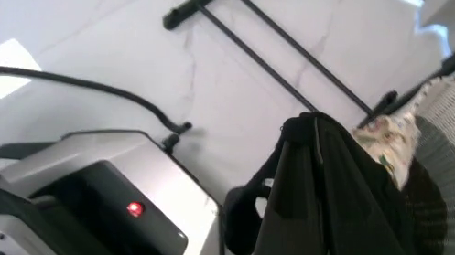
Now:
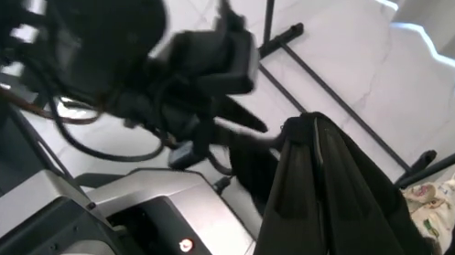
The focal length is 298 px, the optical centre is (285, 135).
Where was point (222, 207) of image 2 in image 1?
[172, 166]
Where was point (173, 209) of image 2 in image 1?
[116, 173]
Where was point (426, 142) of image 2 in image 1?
[387, 83]
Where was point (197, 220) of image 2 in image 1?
[145, 183]
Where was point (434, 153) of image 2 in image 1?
[395, 93]
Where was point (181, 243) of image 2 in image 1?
[129, 208]
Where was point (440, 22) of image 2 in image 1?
out of view
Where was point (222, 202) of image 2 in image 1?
[173, 161]
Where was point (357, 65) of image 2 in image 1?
[313, 6]
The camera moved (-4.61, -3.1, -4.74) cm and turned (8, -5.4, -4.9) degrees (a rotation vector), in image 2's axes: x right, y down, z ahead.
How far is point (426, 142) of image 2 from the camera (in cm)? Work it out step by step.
Same point in image 1: (387, 83)
Lens distortion: small
With the camera's turn undone = (387, 83) rotated by (-8, 5.4, 4.9) degrees = (420, 134)
Disparity in y = 134 − 142 = -8 px, too small to triangulate
Depth ≈ 112.8 cm
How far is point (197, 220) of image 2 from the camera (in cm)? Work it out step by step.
Same point in image 1: (145, 183)
Lens distortion: small
With the camera's turn undone = (145, 183) rotated by (-8, 5.4, 4.9) degrees = (169, 213)
Disparity in x = 169 − 197 = -28 px
Pixels from centre = 169 − 285 = -116 px
Depth = (focal length × move right − pixels from centre × move ahead) ÷ disparity = (298 × (-4.61) − (-116) × (-4.74)) ÷ (-28) = (-1373.78 − 549.84) ÷ (-28) = -1923.62 ÷ (-28) = 68.7 cm
